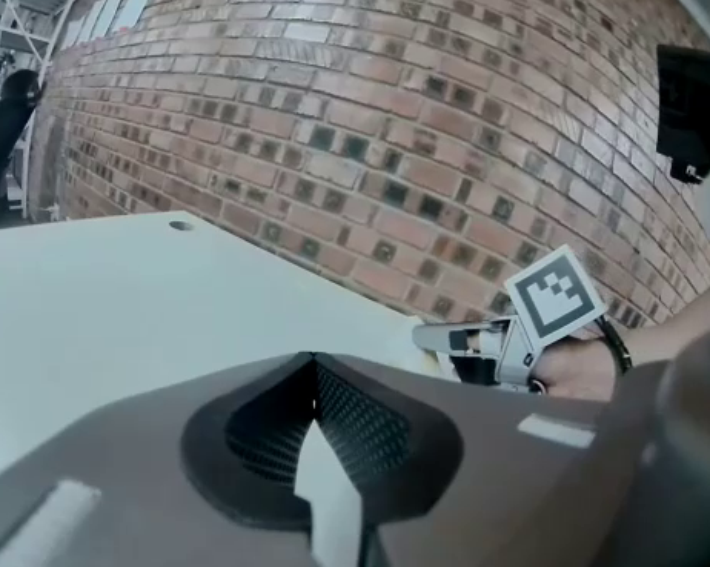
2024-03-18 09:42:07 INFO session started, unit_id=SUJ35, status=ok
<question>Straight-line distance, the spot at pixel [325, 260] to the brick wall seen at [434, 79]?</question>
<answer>approx. 0.462 metres</answer>
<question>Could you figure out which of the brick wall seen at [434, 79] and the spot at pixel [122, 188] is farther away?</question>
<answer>the spot at pixel [122, 188]</answer>
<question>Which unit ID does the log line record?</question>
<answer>The unit ID recorded is SUJ35.</answer>
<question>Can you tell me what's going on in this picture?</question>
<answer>A wide-angle view over a gripper shows a white table beside a brick wall, with a person's hand at the right holding another gripper-like device that has a black-and-white marker on it.</answer>
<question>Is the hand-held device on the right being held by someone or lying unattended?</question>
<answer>Held by someone</answer>
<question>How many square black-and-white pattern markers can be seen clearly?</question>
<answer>There is one clearly visible marker.</answer>
